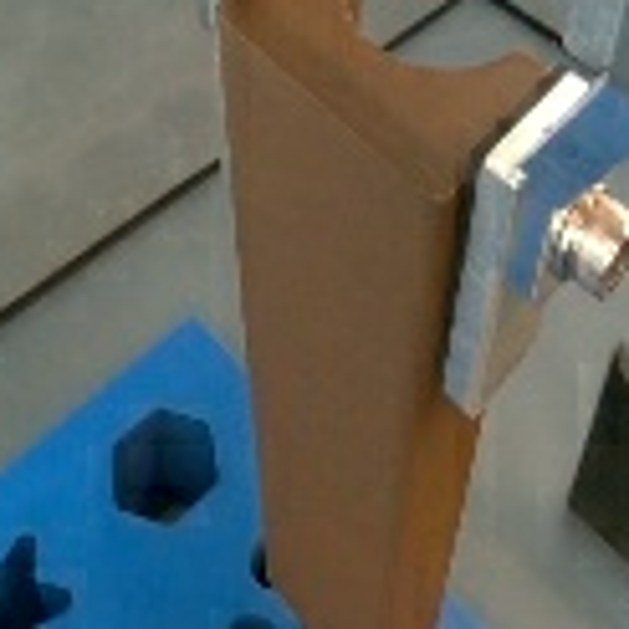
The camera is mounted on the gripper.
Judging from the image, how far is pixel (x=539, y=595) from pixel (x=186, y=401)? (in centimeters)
15.6 cm.
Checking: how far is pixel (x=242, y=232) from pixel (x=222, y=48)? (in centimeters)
2.9 cm.
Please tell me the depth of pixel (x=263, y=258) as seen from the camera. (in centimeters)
15.5 cm.
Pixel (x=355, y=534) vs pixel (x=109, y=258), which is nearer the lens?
Pixel (x=355, y=534).
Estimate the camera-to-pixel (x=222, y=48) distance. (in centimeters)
13.7 cm.
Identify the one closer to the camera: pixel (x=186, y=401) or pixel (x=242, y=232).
Pixel (x=242, y=232).
